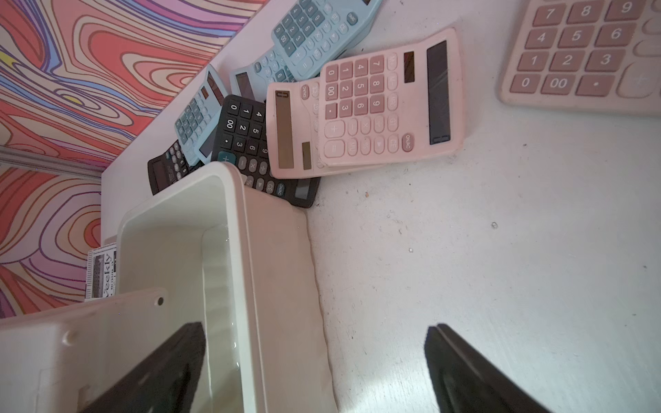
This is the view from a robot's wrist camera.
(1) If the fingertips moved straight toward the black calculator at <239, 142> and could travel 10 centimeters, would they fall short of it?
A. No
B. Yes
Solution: B. Yes
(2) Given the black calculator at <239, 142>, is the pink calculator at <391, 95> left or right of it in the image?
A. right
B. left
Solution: A. right
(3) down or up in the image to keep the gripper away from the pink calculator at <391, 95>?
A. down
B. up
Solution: A. down
